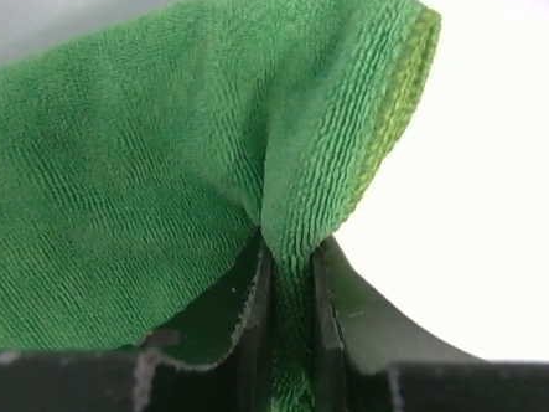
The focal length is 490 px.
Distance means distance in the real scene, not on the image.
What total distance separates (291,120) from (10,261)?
4.51 inches

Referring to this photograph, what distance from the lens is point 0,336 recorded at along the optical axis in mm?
169

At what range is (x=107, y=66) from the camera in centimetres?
16.4

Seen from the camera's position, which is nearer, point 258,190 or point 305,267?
point 305,267

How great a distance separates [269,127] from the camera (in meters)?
0.15

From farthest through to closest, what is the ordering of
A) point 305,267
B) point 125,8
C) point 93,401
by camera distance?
point 125,8, point 305,267, point 93,401

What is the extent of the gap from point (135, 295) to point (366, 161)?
96 mm

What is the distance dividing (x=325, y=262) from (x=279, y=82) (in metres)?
0.06

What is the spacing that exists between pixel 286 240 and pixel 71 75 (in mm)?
97

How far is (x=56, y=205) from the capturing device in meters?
0.17

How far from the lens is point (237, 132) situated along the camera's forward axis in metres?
0.16

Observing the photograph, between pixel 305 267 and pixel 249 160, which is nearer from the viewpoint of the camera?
pixel 305 267

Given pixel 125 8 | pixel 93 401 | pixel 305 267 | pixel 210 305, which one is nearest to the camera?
pixel 93 401

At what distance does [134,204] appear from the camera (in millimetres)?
176

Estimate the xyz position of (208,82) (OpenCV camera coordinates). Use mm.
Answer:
(-21, -41, 160)

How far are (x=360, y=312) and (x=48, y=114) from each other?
0.429ft

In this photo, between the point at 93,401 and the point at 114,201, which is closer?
the point at 93,401

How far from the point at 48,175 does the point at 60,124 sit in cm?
1.9

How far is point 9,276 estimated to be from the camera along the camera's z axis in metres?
0.17

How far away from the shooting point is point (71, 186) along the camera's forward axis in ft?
0.57

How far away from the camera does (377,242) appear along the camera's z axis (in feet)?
0.65

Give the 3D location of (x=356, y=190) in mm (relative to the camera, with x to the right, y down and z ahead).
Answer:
(24, -5, 135)

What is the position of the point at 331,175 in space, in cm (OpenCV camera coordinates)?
(1.6, -0.9, 13.0)
